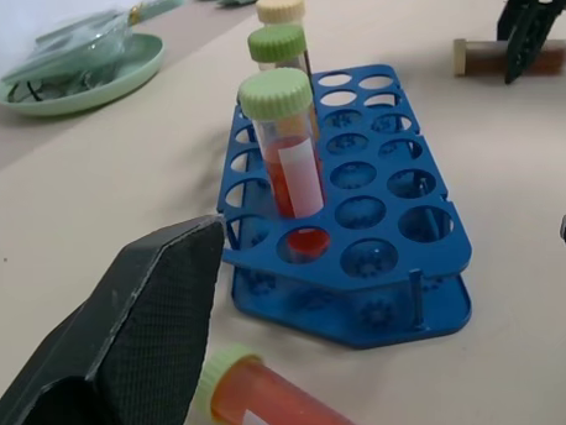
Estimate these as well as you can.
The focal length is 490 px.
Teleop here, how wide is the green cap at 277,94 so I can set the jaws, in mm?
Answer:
33 millimetres
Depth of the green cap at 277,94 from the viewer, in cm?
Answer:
21.7 centimetres
